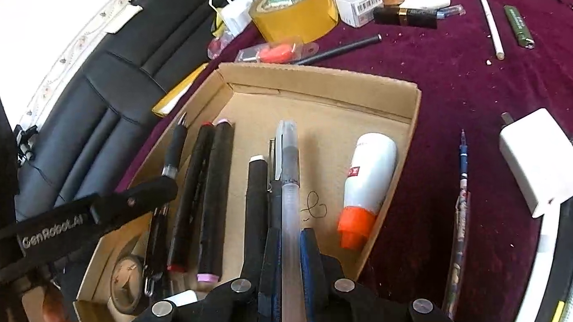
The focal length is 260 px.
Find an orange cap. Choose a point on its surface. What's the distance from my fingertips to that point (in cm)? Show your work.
Where the fingertips would meet: at (288, 238), depth ≈ 12.9 cm
Orange cap: at (356, 226), depth ≈ 13.3 cm
Forward = object depth − fingertip depth = 13.3 − 12.9 = 0.4 cm
Right of the fingertips ≈ 3.7 cm
Down from the fingertips ≈ -0.5 cm
Total distance = √(forward² + right² + down²) = √(0.4² + 3.7² + (-0.5)²) = 3.8 cm
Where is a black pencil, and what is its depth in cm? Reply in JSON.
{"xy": [340, 49], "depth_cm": 23.6}
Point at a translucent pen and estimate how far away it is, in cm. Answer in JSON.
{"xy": [288, 181], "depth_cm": 14.6}
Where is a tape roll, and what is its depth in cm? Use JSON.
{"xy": [295, 7], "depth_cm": 24.0}
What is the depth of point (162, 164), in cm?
23.2
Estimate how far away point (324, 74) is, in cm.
18.2
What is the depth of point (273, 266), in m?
0.089
